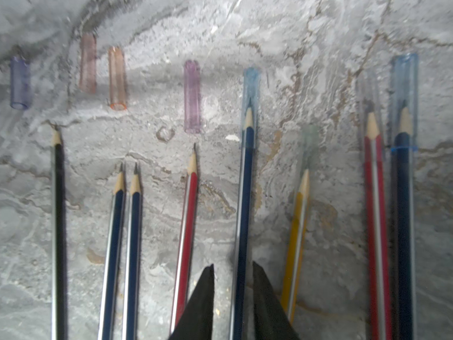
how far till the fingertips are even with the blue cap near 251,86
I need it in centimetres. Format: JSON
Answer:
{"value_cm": 7.2}
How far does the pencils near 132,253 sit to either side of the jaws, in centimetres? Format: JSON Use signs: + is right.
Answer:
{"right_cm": -6.7}
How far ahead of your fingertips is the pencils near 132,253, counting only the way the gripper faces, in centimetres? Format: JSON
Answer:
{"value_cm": 2.7}
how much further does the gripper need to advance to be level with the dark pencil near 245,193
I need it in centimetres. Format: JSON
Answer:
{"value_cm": 3.2}
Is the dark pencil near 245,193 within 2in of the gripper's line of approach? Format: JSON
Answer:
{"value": true}
